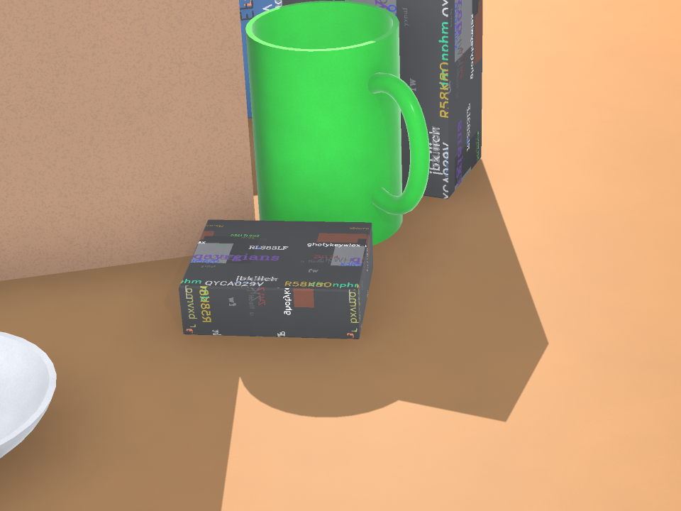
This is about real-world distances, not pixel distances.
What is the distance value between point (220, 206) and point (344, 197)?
66 millimetres

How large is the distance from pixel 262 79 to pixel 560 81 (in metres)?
0.303

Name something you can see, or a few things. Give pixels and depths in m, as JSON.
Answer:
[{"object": "box", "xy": [278, 279], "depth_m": 0.675}]

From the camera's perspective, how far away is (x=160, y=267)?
747 millimetres

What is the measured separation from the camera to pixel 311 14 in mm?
771

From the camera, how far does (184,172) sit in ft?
2.410

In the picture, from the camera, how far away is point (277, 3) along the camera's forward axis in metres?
0.891

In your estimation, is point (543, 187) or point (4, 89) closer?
point (4, 89)

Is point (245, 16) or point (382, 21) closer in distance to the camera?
point (382, 21)

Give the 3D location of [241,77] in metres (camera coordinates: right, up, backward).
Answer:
(-0.050, 0.090, -0.717)

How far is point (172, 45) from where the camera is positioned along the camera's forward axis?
0.702m

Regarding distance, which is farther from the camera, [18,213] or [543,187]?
[543,187]

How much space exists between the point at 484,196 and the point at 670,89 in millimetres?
205

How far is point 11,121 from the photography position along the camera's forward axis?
2.305 feet

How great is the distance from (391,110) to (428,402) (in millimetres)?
179

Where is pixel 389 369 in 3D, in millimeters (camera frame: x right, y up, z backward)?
(23, -52, -652)

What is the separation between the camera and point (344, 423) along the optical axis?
61.5cm

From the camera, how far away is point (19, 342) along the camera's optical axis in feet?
2.090
